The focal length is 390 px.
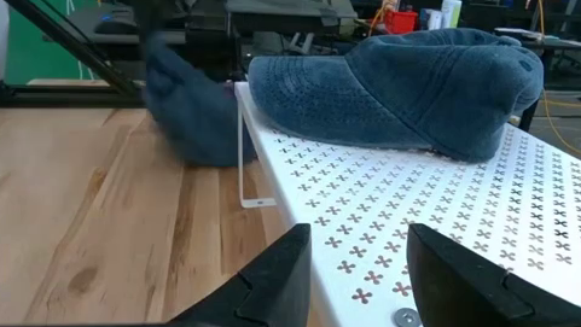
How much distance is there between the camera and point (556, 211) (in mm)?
181

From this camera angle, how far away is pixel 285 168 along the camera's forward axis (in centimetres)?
21.4

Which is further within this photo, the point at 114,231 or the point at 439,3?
the point at 439,3

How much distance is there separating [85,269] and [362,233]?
0.920ft

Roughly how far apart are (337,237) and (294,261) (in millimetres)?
80

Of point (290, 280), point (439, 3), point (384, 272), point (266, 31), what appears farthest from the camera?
point (439, 3)

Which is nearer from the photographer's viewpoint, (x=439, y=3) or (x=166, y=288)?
(x=166, y=288)

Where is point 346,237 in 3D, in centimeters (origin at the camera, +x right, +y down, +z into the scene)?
(2.3, 3.0, 15.8)

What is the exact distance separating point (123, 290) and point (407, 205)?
0.819 ft

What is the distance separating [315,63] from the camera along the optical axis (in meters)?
0.281

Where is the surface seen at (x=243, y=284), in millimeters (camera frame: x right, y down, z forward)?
(-8, 22, 72)

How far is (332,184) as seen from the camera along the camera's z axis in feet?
0.663

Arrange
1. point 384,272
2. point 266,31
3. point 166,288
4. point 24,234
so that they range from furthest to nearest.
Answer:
1. point 266,31
2. point 24,234
3. point 166,288
4. point 384,272

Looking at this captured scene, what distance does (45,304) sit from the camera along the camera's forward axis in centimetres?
30.9

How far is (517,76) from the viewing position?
8.64 inches

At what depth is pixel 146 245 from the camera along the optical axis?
0.376 m

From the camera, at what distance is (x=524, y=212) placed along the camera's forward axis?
0.180 m

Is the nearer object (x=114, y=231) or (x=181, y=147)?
(x=114, y=231)

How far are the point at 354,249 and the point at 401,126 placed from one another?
0.410 ft

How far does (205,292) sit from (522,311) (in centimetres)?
29.5

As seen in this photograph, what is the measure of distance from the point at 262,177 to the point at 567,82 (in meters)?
5.212

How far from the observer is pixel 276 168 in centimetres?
21.6

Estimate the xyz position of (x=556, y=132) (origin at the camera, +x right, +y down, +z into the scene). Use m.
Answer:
(2.264, -0.270, 3.143)
